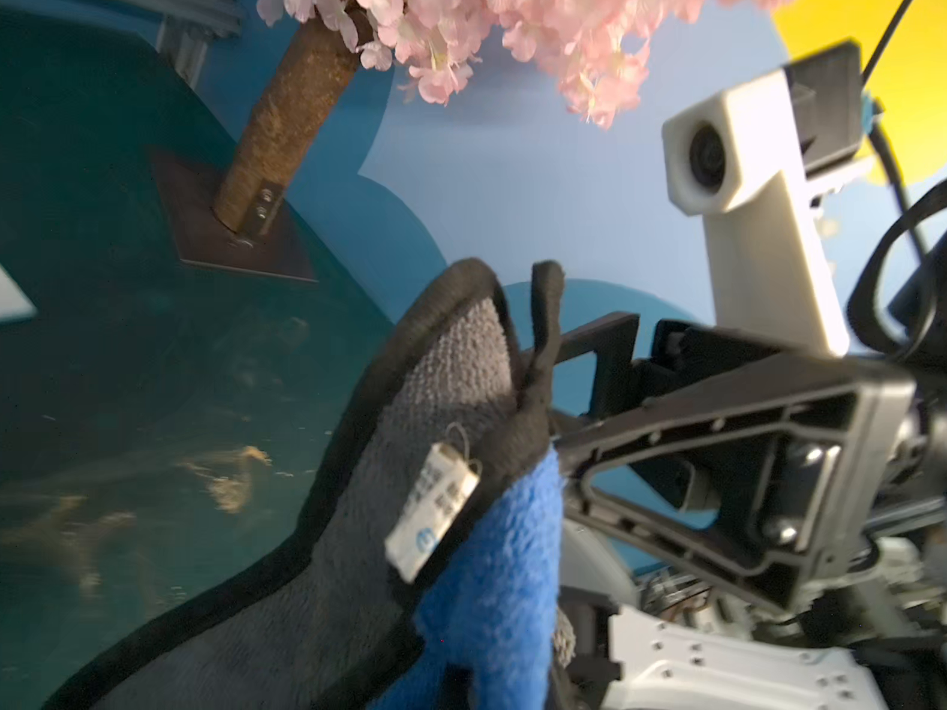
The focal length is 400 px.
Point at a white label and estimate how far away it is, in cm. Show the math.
Position in the image: (447, 481)
Edges: (400, 574), (459, 454)
Span in pixels = sqrt((459 - 400)^2 + (574 - 454)^2) = 134 px
Real span ≈ 2.5 cm
Distance from the camera = focal length * real span / span in pixels = 400 * 2.5 / 134 = 7.5 cm
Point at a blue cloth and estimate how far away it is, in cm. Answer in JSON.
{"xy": [487, 611], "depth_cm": 6.8}
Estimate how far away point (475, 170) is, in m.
0.470
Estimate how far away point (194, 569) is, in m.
0.279
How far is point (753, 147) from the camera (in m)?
0.125
